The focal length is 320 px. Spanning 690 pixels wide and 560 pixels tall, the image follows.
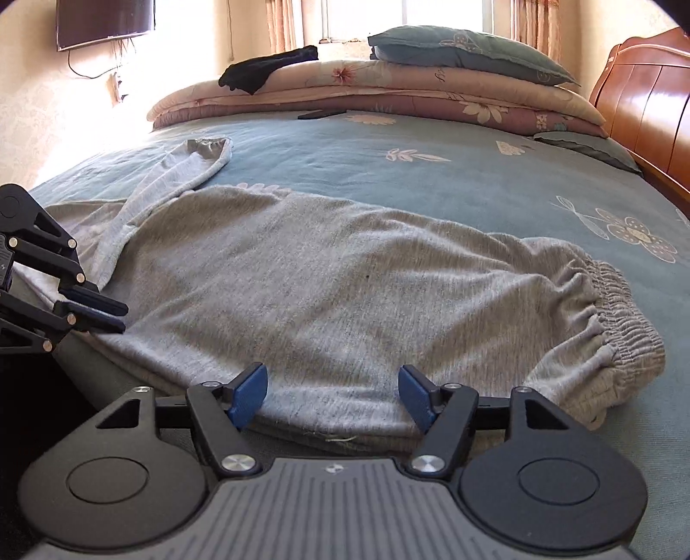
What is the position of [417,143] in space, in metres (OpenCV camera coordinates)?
(0.163, -0.303, 0.572)

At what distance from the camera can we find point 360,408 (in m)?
0.145

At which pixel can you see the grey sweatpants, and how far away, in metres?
[345,280], 0.226 metres

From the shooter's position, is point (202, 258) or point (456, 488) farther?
point (202, 258)

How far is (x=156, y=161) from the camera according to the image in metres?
0.605

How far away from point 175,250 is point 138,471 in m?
0.266

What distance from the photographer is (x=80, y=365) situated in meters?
0.185

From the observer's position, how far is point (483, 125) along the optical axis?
2.688 feet

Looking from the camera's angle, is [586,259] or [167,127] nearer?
[586,259]

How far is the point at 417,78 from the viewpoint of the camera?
816 millimetres

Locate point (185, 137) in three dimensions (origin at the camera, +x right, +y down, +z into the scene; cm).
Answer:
(-43.5, -46.3, 78.2)

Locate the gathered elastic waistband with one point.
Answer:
[621,319]

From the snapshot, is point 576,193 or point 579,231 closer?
point 579,231

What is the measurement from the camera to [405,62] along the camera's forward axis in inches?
31.39

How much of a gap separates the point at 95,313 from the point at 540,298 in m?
0.302

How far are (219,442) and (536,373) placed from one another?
15.9cm

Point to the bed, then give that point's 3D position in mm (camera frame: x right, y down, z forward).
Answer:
(431, 181), at (130, -155, 401)

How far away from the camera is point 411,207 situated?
1.109 feet

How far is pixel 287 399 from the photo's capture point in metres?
0.152

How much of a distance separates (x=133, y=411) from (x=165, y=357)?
0.112 metres
